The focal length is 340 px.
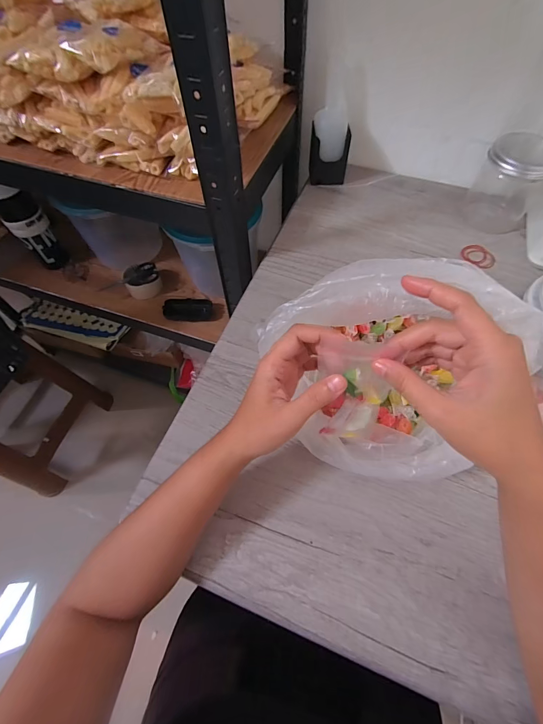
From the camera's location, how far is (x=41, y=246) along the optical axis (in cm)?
82.4

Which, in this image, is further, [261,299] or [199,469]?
[261,299]

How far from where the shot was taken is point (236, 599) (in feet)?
0.98

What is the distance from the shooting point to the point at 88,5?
41.3 centimetres

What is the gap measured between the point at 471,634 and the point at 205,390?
0.33 m

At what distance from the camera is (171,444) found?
0.37 meters

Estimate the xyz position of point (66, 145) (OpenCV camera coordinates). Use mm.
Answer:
(-290, -307, 476)

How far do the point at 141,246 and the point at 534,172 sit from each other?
32.49 inches

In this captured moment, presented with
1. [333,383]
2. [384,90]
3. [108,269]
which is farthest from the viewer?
[108,269]

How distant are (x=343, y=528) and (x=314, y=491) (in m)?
0.04

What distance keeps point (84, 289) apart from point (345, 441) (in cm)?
77.7

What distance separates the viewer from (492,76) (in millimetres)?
455

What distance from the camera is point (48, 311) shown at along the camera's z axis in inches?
44.93

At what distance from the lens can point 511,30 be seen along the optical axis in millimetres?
414

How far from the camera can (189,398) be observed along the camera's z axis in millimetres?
395

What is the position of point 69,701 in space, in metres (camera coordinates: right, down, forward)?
(-0.130, 0.218, 0.216)

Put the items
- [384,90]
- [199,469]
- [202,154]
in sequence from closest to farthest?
[199,469] < [202,154] < [384,90]

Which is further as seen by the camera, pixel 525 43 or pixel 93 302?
pixel 93 302

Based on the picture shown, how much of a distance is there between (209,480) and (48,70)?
510 millimetres

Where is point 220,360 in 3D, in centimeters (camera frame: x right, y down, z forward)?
(-6.4, -0.1, 41.8)

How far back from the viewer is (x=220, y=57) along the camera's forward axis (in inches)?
12.07

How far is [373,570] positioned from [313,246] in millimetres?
429

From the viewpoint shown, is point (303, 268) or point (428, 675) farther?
point (303, 268)
